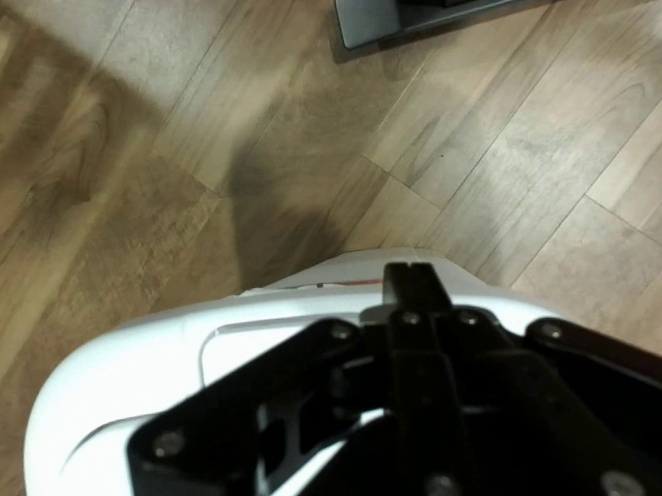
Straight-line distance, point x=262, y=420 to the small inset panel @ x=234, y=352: 5.7 inches.
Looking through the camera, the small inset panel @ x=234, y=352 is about 9.2 inches away.
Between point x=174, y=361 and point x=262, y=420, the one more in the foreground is point x=262, y=420.
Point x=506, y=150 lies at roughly 29.9 inches from the camera.
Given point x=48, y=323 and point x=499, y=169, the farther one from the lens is point x=48, y=323.
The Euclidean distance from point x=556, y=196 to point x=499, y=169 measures 3.6 inches.
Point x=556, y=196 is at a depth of 29.6 inches.
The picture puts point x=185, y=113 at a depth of 32.7 inches.
